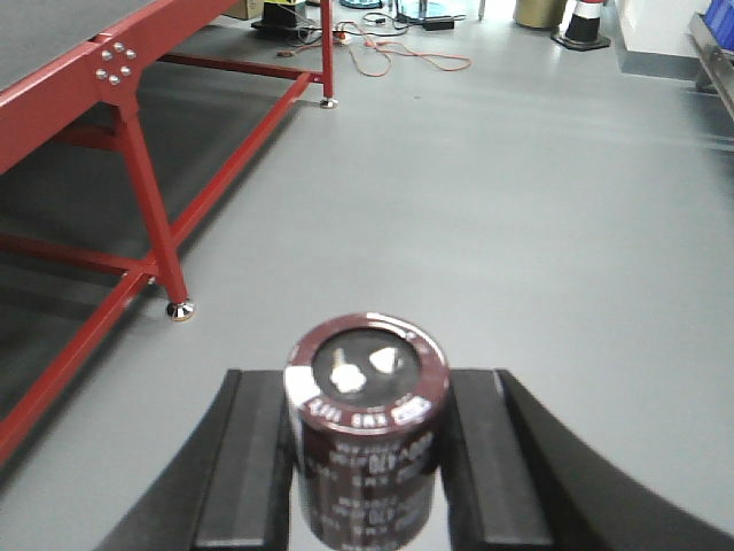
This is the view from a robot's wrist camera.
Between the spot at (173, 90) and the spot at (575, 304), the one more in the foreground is the spot at (575, 304).
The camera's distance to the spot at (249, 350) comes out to 4.8 ft.
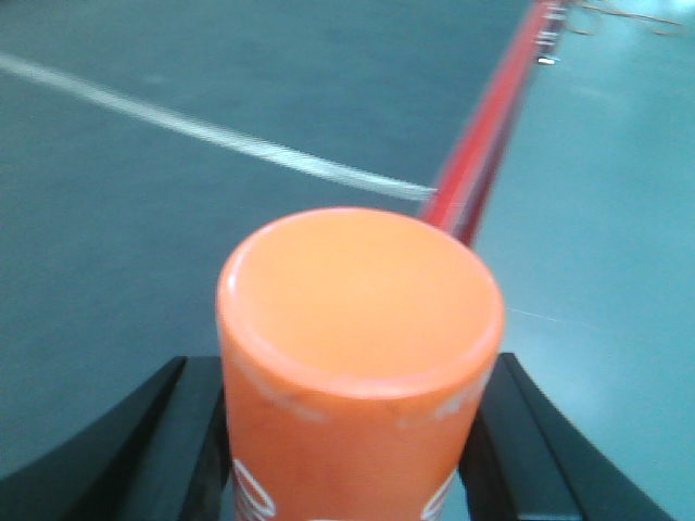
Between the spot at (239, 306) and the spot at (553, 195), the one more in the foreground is the spot at (239, 306).
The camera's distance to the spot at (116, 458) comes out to 0.3 ft.
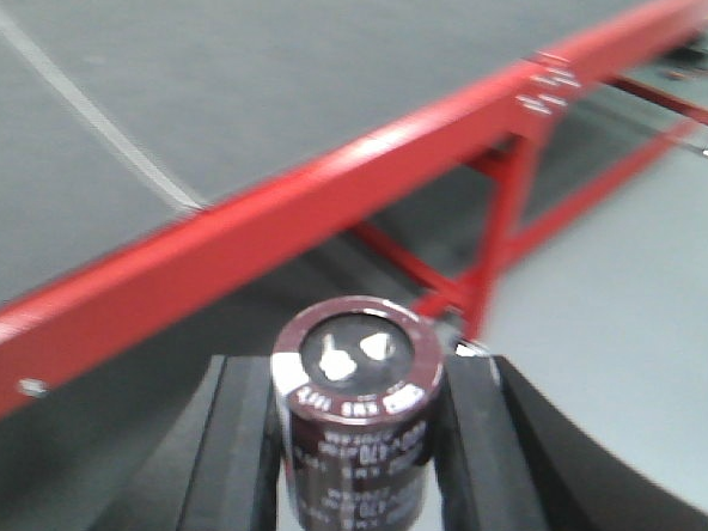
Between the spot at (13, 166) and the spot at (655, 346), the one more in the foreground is the spot at (13, 166).
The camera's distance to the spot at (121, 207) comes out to 2.0 ft.
